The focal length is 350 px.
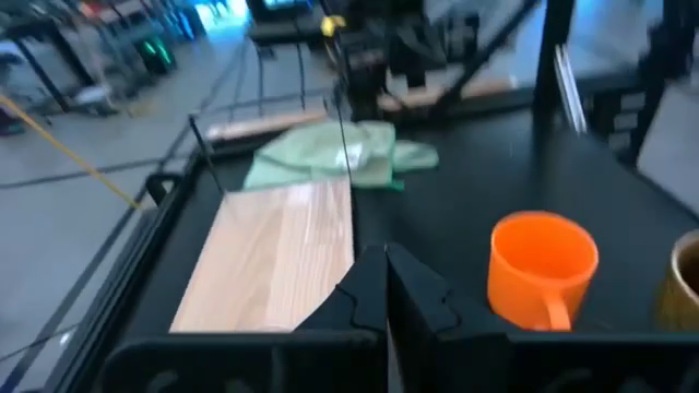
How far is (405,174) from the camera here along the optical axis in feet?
1.912

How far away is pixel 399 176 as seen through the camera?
58.0 centimetres

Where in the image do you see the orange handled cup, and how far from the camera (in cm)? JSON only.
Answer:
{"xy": [542, 268], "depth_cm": 35.7}

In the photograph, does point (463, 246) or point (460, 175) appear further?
point (460, 175)

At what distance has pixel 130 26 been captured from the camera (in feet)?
11.657

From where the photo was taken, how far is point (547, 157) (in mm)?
554

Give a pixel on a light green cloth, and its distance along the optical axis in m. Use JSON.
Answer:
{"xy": [327, 153], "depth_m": 0.633}

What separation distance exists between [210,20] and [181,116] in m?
2.166

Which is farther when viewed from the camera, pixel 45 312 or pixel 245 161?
pixel 45 312

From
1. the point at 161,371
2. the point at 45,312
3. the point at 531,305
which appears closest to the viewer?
the point at 161,371

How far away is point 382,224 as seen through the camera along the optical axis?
50.0 centimetres

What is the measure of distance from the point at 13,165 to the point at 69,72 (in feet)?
3.772

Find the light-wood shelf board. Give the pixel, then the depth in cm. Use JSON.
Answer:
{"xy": [277, 251], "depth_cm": 44.0}

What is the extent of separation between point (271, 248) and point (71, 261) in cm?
194.5

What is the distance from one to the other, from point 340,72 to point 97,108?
12.776 feet

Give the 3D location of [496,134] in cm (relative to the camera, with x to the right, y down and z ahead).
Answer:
(25.7, -11.7, 62.9)

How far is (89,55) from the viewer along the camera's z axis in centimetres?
333.9

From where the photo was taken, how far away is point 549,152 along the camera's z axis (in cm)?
56.6

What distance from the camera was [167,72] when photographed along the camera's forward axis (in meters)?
4.120

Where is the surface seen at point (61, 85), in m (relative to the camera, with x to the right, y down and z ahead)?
(-2.877, -1.134, 3.462)
